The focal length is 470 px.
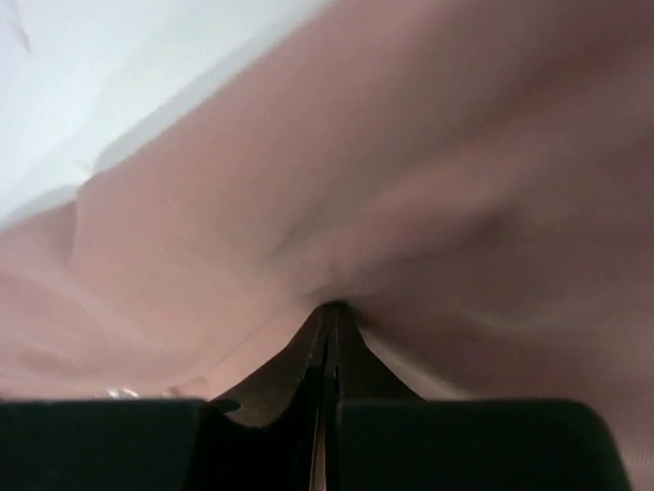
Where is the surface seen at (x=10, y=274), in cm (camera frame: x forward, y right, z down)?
(25.5, -16.8, 1.6)

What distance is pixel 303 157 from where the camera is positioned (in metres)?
0.129

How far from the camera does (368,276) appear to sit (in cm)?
13.6

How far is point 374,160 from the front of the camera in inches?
4.69

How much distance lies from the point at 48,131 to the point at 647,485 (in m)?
0.229

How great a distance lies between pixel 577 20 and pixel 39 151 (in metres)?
0.196

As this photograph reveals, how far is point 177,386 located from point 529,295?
17.5 centimetres

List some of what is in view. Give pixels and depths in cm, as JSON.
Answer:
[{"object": "t-shirt", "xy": [477, 180], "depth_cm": 10.8}]

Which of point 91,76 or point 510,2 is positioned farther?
point 91,76

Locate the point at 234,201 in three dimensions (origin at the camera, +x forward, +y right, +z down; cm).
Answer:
(14.9, -2.9, -1.4)

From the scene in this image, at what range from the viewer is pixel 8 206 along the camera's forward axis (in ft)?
0.752

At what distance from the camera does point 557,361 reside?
0.378 feet

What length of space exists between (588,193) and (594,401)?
5.4 cm

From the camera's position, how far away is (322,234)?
0.456 feet

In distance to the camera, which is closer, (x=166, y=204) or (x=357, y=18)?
(x=357, y=18)

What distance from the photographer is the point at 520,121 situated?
9.9 cm

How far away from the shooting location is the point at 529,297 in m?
0.113

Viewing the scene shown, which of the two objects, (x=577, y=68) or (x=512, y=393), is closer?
(x=577, y=68)
